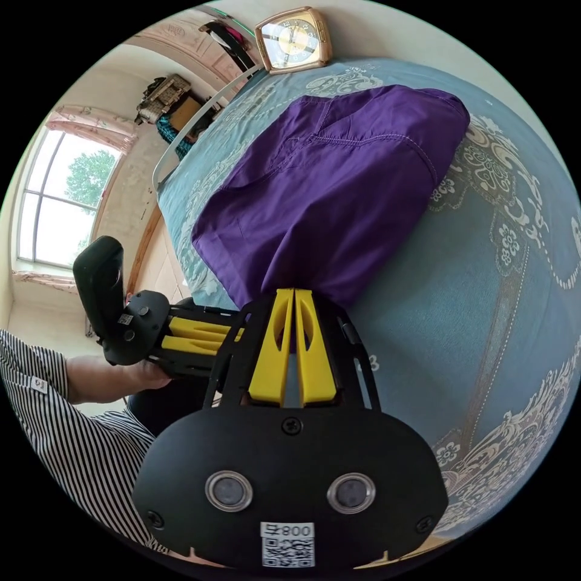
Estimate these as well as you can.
Compute the depth of the point at (216, 304) in camera coordinates. Report lengths in centimeters.
=> ~23.9 centimetres.
Can you tell how far the point at (357, 257) is from the camera? Report lengths in centimeters.
=> ~13.0 centimetres.
I wonder if the point at (175, 290) is further away from the camera than the point at (207, 251). (yes/no)
=> Yes.
